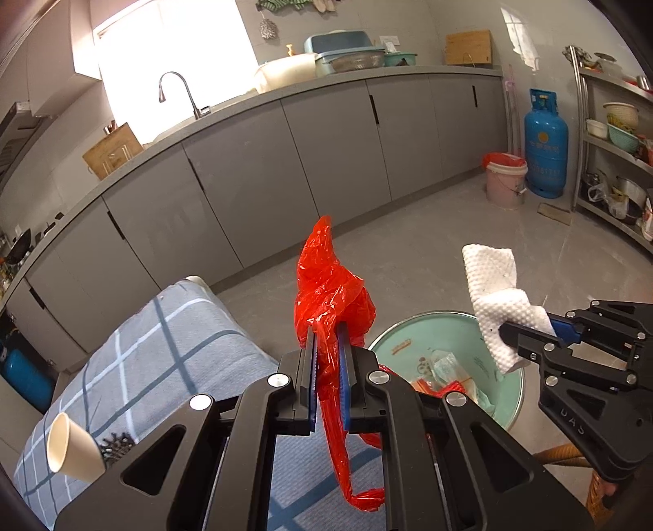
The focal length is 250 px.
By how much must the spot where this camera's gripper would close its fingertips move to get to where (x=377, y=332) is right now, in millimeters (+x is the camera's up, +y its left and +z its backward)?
(-178, -177, -669)

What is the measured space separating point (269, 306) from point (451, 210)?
3.406 ft

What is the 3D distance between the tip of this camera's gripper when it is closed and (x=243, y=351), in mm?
158

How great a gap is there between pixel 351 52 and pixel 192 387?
4.575 ft

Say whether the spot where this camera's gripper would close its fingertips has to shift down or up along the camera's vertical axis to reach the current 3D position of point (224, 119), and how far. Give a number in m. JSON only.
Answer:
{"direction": "up", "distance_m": 0.603}

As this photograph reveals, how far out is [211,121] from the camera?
77.5 cm

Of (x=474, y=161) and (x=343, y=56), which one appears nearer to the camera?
(x=343, y=56)

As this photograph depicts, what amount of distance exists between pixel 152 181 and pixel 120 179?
154 millimetres

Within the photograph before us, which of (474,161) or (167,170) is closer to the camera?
(167,170)

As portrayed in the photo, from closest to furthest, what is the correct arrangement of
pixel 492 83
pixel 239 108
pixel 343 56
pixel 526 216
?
pixel 239 108
pixel 343 56
pixel 526 216
pixel 492 83

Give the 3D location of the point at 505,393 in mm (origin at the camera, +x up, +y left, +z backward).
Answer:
(-168, -245, -242)

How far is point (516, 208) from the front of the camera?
106.0cm

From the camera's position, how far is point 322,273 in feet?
0.418

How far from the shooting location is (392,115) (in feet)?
3.355

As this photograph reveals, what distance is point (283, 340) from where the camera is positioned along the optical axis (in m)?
0.882

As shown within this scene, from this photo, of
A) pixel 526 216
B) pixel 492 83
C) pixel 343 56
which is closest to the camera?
pixel 343 56

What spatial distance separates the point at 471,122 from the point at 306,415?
1.744 metres

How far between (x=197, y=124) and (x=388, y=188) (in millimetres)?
955

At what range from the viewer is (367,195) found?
121.0 centimetres

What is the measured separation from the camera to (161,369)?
248 millimetres

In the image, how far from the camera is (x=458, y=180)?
55.02 inches

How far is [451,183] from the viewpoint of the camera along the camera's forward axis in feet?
4.539

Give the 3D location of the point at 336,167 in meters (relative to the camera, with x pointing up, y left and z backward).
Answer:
(0.453, -0.058, -1.074)

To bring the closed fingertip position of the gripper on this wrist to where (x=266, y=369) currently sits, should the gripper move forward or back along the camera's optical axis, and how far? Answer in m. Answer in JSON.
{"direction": "forward", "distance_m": 0.100}

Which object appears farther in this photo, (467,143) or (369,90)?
(467,143)

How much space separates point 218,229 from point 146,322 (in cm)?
75.3

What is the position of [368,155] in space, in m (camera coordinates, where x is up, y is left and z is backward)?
(0.532, -0.211, -1.098)
